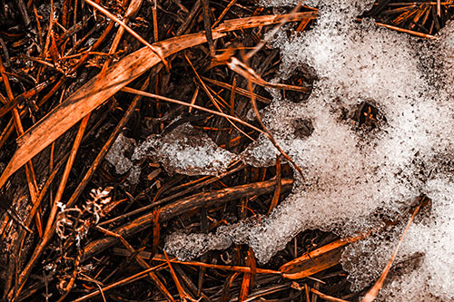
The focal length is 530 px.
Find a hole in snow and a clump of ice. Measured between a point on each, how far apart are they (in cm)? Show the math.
Hole in snow: at (368, 116), depth ~ 38.8 cm
Clump of ice: at (186, 151), depth ~ 38.6 cm
Difference in the image plane ~ 13.5 cm
Depth difference = 38.8 - 38.6 = 0.2 cm
Straight-line distance = sqrt(difference in the image plane**2 + depth difference**2) = sqrt(13.5**2 + 0.2**2) = 13.5 cm
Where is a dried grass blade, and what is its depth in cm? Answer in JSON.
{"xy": [263, 21], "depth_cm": 37.8}
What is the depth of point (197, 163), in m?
0.386
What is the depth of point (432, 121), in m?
0.383
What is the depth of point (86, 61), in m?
0.374
